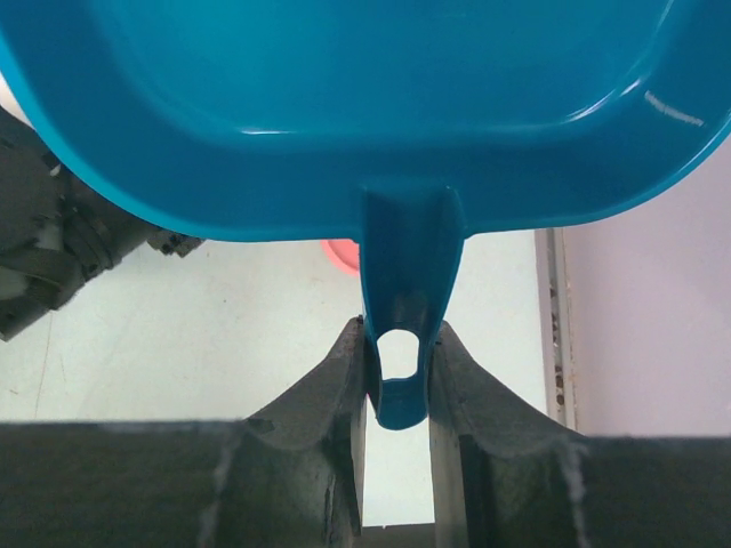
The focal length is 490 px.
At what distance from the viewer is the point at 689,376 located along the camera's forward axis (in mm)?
306

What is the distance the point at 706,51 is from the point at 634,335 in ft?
1.070

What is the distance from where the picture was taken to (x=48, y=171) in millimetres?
235

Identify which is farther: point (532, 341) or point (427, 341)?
point (532, 341)

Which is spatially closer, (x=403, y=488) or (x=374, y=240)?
(x=374, y=240)

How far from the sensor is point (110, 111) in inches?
3.33

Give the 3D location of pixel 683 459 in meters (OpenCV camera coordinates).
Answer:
(0.021, 0.012, 0.031)

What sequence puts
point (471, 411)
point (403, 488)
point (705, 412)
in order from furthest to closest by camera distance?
1. point (403, 488)
2. point (705, 412)
3. point (471, 411)

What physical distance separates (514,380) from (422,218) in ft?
1.228

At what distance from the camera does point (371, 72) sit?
0.318ft

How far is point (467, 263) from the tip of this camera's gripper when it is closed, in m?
0.318

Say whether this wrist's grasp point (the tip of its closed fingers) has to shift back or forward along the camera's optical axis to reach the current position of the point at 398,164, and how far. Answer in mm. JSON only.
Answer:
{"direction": "back", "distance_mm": 47}

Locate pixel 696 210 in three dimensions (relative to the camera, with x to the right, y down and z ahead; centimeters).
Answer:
(21.3, -4.1, 29.9)

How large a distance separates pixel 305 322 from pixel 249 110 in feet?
1.139

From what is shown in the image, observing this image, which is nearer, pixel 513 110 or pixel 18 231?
pixel 513 110

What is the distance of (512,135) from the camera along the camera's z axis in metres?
0.104

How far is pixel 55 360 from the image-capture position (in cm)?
42.2

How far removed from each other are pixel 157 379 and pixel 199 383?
3.4 centimetres

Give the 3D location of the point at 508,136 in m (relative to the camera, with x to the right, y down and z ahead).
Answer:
(0.031, -0.030, 0.104)

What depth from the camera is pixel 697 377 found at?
0.300 metres

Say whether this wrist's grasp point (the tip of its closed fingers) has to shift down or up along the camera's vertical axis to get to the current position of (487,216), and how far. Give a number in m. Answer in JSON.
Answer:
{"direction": "up", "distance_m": 0.028}

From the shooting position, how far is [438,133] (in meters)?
0.104

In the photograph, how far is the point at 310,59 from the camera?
3.72 inches

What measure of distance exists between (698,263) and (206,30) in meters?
0.319

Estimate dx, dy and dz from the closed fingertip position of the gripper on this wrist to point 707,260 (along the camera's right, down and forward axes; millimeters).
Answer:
(202, -25, 139)

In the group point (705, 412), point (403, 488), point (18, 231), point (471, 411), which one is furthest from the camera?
point (403, 488)

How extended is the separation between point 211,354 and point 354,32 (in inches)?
14.85
